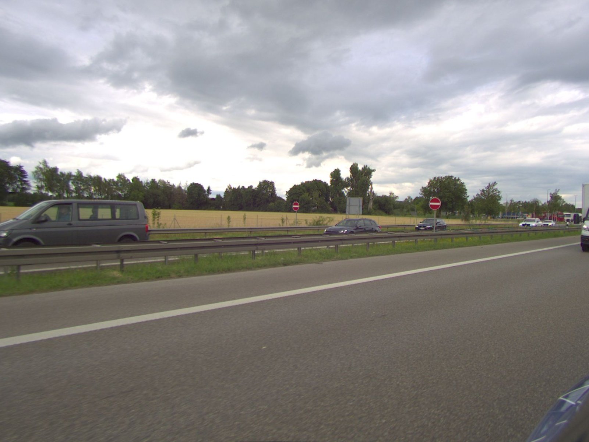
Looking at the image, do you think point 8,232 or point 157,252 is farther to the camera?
point 8,232

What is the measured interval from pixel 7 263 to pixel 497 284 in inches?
404

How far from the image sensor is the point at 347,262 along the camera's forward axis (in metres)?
11.7

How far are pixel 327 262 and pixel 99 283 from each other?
656cm

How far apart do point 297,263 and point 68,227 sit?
24.1 ft

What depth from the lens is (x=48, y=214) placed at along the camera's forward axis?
1094 centimetres

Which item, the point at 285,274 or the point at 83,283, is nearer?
the point at 83,283

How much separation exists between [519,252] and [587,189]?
724 centimetres

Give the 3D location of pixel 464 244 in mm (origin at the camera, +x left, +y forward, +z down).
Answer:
(-8847, 19568, 1197)

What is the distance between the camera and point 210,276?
345 inches

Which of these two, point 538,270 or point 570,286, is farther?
point 538,270

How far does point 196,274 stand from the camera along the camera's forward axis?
884 cm

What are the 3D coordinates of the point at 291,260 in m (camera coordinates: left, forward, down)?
(0.10, 11.35, 1.19)

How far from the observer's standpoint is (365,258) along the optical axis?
42.3ft

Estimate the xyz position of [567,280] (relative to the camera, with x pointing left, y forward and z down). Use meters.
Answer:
(-6.59, 9.16, 1.39)

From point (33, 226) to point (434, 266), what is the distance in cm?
1209

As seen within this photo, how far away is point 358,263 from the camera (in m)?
11.5

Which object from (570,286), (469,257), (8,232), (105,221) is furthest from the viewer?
(469,257)

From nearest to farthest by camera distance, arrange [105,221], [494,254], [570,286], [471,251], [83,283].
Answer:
[83,283]
[570,286]
[105,221]
[494,254]
[471,251]

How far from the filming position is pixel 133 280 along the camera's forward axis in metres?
7.90

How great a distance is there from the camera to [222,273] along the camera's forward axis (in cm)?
919

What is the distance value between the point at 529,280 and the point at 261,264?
672 centimetres

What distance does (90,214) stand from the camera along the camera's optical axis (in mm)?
11869
